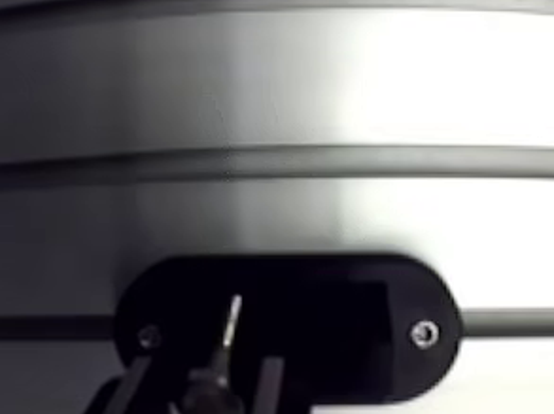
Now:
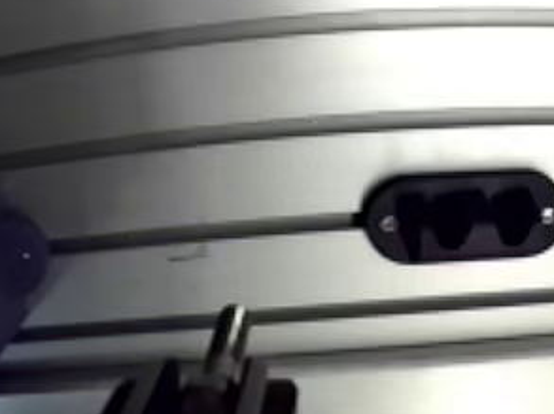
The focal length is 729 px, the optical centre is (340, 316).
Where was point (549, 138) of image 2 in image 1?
[433, 202]
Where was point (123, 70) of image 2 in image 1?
out of view
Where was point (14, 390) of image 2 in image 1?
out of view
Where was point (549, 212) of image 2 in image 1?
[423, 329]
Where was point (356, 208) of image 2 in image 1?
[110, 309]
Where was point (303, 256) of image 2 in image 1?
[41, 378]
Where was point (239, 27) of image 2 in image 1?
out of view
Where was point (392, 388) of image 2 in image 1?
out of view
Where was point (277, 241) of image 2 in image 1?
[4, 351]
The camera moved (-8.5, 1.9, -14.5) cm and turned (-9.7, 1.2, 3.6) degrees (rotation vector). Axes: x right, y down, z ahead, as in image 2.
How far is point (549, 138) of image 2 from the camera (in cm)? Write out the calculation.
Same point in image 1: (433, 202)
Lens distortion: too large to triangulate
Depth by eye ~ 34.7 cm
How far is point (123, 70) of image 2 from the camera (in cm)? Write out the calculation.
Same point in image 1: out of view, so can't triangulate
Depth by eye ~ 32.3 cm
